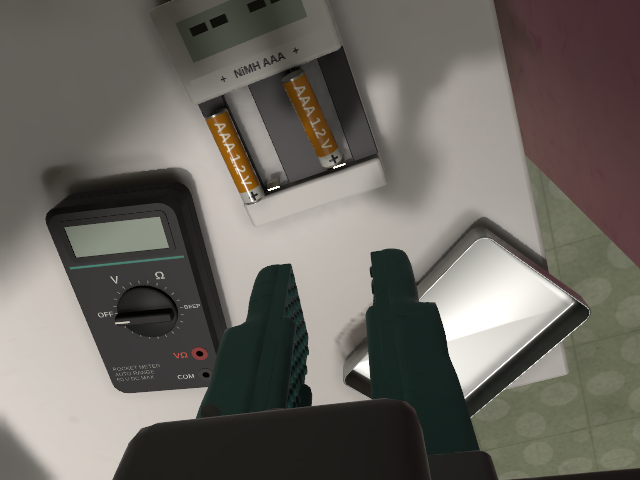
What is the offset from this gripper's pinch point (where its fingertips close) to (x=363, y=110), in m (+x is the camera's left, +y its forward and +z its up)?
(-0.014, 0.071, 0.074)

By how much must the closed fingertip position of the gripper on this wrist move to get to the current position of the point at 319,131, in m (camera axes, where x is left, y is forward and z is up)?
(0.006, 0.066, 0.063)

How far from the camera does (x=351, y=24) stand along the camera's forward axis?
227 mm

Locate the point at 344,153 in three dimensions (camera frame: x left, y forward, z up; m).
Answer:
(-0.011, 0.241, 0.040)

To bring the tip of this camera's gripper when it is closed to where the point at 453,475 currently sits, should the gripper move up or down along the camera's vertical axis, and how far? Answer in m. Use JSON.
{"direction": "down", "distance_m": 0.018}

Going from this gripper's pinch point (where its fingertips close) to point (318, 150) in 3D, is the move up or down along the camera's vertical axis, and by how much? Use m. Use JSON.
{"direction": "up", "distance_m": 0.056}

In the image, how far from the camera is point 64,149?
257 millimetres

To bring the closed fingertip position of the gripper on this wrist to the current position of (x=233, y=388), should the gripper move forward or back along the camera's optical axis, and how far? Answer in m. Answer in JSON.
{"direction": "back", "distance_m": 0.051}

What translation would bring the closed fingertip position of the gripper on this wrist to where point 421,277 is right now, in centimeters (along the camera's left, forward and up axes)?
(-5.0, 12.7, -0.3)

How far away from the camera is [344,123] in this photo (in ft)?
0.758

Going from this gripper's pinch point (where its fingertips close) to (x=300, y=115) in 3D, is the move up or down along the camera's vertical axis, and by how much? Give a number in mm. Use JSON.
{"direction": "up", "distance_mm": 70}

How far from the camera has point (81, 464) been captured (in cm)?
36.3

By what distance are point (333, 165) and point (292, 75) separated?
4.3 cm

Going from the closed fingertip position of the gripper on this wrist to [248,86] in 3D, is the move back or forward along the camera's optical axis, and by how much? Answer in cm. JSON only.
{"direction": "forward", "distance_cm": 6.8}

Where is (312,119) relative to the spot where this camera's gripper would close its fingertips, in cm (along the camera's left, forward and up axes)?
(0.9, 6.3, 6.8)

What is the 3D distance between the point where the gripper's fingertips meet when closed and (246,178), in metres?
0.096

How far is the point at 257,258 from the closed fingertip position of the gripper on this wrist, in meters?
0.131

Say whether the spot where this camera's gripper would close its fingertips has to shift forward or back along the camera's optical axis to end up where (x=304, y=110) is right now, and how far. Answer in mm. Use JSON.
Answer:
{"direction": "forward", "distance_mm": 61}
